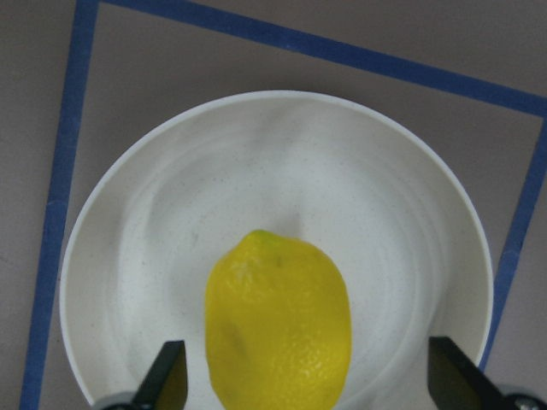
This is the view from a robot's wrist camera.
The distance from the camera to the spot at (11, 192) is 19.3 centimetres.
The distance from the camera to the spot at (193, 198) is 19.3 centimetres.
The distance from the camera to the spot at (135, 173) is 17.5 centimetres.
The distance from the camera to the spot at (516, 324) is 21.8 centimetres.
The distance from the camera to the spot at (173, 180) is 18.8 centimetres.
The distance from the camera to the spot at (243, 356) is 14.3 centimetres.
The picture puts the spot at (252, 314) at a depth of 14.3 centimetres.
